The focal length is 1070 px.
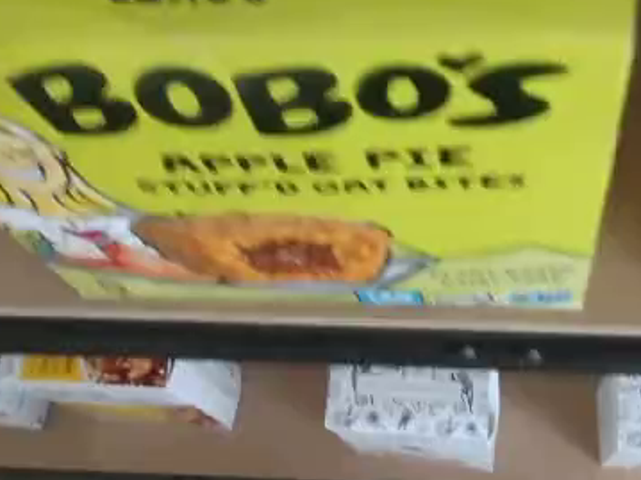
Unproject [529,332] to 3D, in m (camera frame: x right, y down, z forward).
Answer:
(0.064, 0.028, 0.324)

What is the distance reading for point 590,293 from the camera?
314 millimetres

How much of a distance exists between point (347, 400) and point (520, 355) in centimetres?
46.8

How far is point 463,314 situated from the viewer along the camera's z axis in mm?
319

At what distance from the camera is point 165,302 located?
33.6cm

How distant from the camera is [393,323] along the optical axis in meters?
0.328

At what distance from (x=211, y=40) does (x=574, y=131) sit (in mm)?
72

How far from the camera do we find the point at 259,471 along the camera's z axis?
3.217 ft

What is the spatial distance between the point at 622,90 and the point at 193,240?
12.5 centimetres

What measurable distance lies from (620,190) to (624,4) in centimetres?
15.2

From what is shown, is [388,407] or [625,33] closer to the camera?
[625,33]

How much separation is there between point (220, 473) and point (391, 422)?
258 mm

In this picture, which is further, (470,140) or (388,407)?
(388,407)

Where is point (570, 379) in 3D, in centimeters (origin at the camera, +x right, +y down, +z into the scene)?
(22.5, 12.5, 95.6)

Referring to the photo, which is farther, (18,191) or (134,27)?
(18,191)

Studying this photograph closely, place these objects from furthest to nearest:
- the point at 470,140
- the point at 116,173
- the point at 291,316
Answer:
the point at 291,316 → the point at 116,173 → the point at 470,140

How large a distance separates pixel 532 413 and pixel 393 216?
0.739m

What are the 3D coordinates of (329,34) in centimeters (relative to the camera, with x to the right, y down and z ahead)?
(0.2, -3.5, 18.6)

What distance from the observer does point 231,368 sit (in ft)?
3.208

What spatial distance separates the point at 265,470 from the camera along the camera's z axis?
98.1 centimetres

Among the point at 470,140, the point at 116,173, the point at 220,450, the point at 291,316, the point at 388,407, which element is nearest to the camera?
the point at 470,140

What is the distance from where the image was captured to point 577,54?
18.1cm

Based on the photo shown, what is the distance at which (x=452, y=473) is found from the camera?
94.1cm
